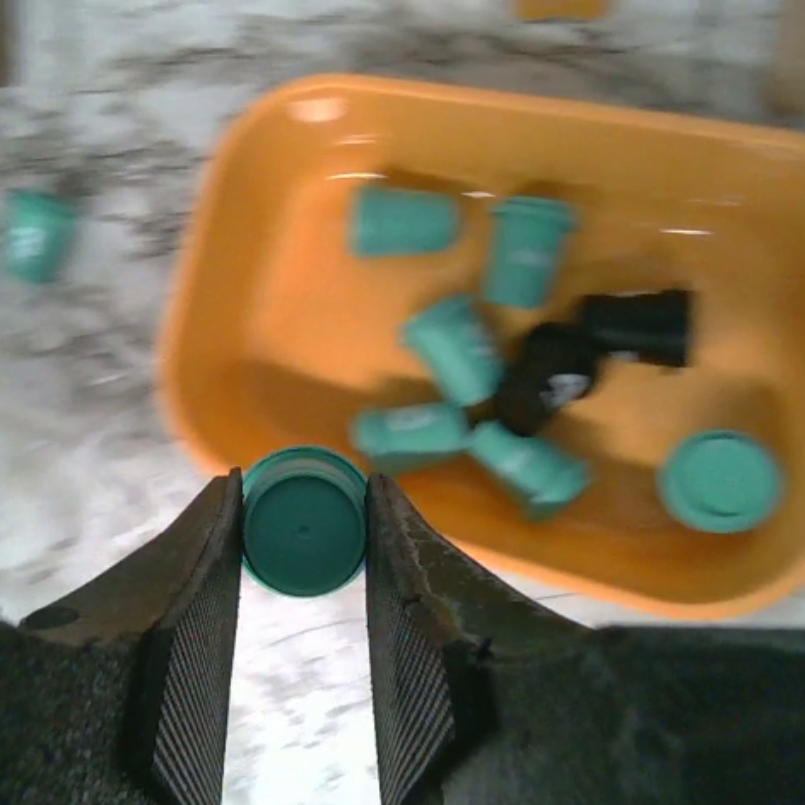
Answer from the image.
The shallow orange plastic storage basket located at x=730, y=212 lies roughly 223mm from the fingertips.
